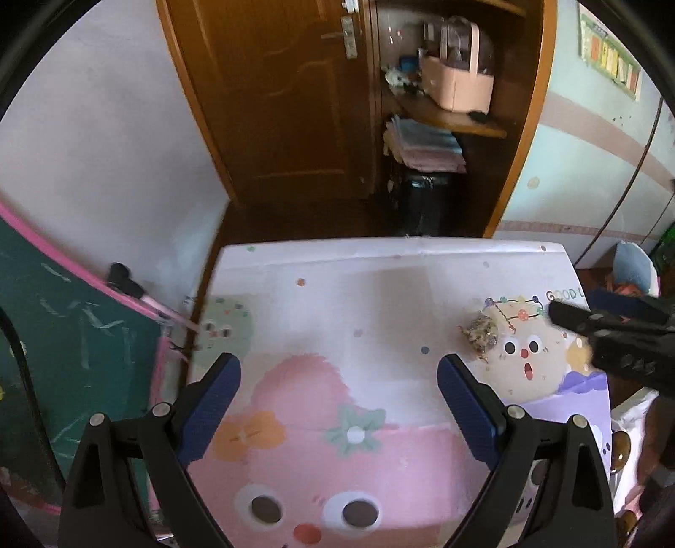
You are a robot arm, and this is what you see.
(1) Which is further off, the spot at column 171, row 313 or the spot at column 555, row 339?
Solution: the spot at column 171, row 313
(2) How far is the spot at column 153, row 240 from me, looking through this camera?
Solution: ~81.9 cm
(3) How far away does the spot at column 409, row 484 sit from the point where this was shot?
Solution: ~22.3 cm
(4) Is the spot at column 351, row 348 less than 20 cm from the camera?
Solution: no
(5) Tell me how far into the scene the spot at column 487, row 227 sits, measured from the camera.
Solution: ~80.0 cm
